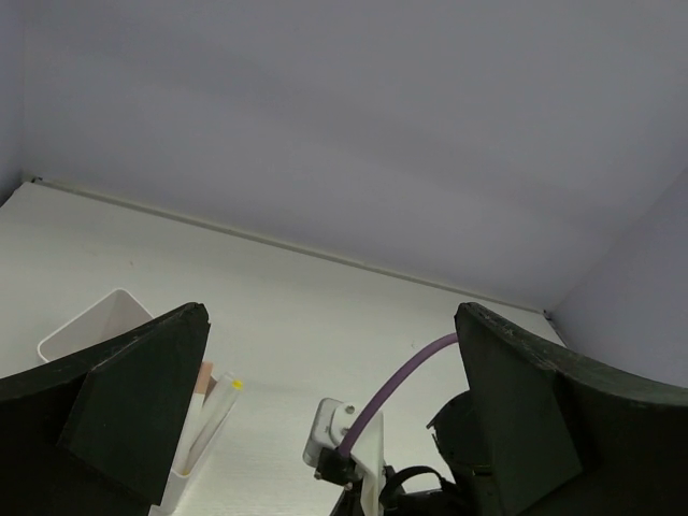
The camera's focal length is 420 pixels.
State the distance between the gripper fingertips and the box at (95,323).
My estimate: 309 mm.

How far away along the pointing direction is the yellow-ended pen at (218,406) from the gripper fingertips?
63 mm in the pointing direction.

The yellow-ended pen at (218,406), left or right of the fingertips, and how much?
Around 115 mm to the left.

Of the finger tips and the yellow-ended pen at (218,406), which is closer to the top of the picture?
The finger tips are closer to the top edge than the yellow-ended pen at (218,406).

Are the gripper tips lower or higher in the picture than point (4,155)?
In the picture, the gripper tips appear lower than point (4,155).

